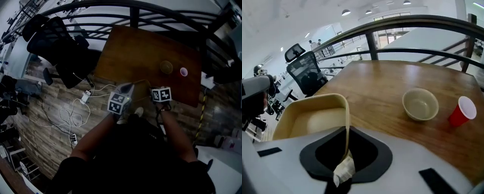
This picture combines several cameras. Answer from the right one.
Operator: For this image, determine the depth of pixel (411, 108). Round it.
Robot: about 25 centimeters
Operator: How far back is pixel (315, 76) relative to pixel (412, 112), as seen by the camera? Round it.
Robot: about 70 centimeters
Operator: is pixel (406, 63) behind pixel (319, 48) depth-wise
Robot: nope
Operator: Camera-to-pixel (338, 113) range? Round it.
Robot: about 14 centimeters
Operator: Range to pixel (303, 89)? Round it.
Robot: about 95 centimeters
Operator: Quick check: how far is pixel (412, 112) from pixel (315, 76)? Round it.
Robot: about 117 centimeters
